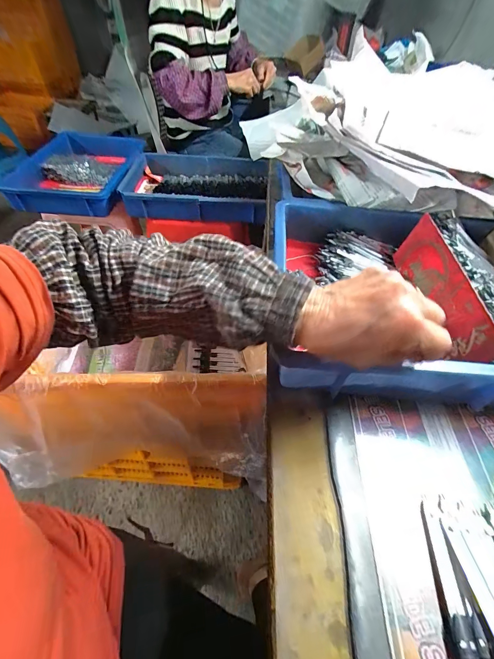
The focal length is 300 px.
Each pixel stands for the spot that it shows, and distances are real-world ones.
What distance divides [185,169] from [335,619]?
1.052m

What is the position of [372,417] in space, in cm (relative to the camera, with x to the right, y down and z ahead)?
(13.0, 9.2, 31.7)

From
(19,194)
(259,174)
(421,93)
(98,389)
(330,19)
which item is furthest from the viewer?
(330,19)

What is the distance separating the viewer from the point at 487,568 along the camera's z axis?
0.232 metres

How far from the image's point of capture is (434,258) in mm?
389

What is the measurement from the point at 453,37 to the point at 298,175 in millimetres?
977

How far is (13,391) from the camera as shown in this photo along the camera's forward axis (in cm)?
44.1

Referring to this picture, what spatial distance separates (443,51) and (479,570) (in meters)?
1.366

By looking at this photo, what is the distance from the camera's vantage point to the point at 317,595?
8.77 inches

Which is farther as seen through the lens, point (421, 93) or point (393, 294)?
point (421, 93)

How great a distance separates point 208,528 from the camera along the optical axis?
0.782 m

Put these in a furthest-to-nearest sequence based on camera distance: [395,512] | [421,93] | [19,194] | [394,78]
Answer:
[19,194]
[394,78]
[421,93]
[395,512]

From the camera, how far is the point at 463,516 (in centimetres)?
25.9

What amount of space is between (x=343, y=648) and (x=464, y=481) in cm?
17.3

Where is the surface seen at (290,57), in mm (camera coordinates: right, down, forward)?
(201, -1268, 1416)

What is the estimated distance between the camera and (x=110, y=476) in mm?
828

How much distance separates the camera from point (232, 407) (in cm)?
54.1

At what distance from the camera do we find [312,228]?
0.485 m

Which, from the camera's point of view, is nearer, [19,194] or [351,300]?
[351,300]

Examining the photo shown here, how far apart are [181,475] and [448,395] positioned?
0.706 metres

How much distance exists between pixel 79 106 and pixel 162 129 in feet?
4.754

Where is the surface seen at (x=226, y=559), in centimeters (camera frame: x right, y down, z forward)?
(-5.0, 54.9, 72.7)

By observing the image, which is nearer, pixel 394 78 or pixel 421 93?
pixel 421 93
